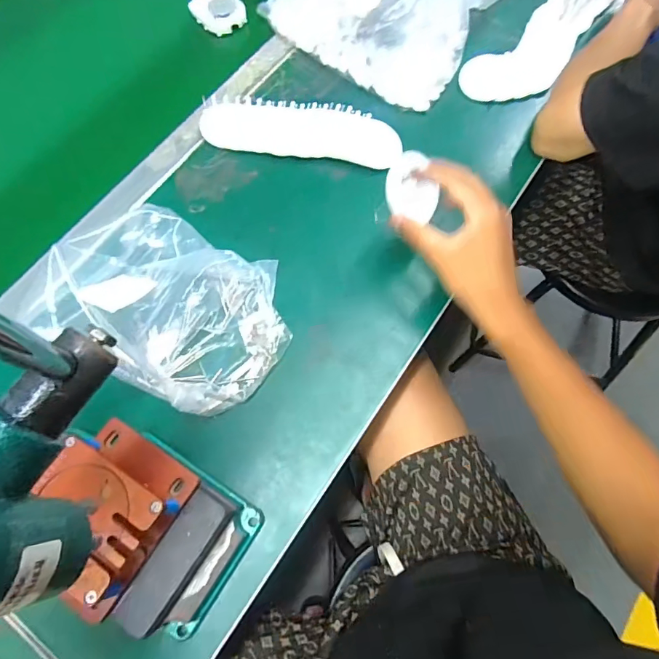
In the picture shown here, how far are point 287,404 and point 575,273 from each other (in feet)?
1.947

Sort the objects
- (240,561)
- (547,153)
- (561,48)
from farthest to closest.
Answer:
(561,48) → (547,153) → (240,561)

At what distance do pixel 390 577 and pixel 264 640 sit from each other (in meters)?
0.164

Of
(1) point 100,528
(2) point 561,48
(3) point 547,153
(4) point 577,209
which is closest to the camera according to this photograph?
(1) point 100,528

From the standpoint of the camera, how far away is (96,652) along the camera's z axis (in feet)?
1.238

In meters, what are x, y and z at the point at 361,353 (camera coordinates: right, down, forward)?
(0.031, 0.023, 0.436)

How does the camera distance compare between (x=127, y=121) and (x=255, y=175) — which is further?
(x=127, y=121)

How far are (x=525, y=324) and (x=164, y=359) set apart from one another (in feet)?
1.087

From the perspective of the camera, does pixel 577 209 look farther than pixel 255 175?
Yes

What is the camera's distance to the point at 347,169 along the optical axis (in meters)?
0.505

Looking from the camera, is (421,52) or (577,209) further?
(577,209)

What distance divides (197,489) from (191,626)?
118mm

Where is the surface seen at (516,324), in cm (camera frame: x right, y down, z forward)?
(15.6, -0.4, 36.8)

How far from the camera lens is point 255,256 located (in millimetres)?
472

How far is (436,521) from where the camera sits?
0.509 m

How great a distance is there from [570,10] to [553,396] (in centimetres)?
52.6

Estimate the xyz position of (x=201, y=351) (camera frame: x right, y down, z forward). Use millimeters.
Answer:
(-127, 22, 434)

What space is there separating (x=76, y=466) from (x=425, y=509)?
37.8cm

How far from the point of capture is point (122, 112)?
1.928 ft

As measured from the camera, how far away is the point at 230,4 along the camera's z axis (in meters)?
0.585

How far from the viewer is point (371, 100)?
0.543 m

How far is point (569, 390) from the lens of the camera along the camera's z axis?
14.13 inches

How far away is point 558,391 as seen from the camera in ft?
1.190
